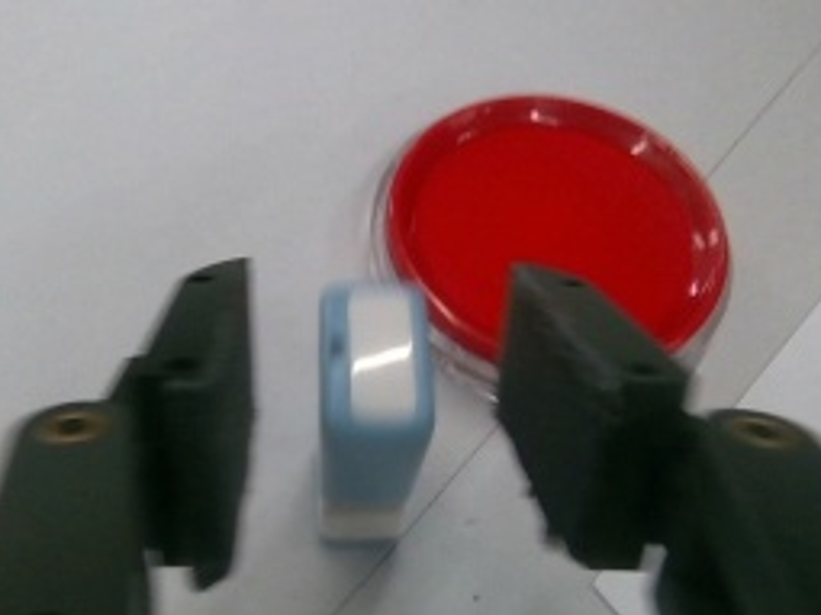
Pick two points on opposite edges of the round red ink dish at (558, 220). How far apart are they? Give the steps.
Actual size ≈ 7.7 cm
Opposite edges: (388, 255), (716, 204)
Size in pixels = sqrt((716 - 388)^2 + (255 - 204)^2) = 332 px
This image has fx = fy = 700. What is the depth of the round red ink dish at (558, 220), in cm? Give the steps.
Distance from the camera = focal length * actual size / size in pixels = 700 * 7.7 / 332 = 16.2 cm
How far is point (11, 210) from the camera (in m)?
0.171
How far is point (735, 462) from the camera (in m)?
0.070
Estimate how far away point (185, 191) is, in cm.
17.5
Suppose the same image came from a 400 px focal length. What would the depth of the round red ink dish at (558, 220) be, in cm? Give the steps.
Distance from the camera = focal length * actual size / size in pixels = 400 * 7.7 / 332 = 9.3 cm
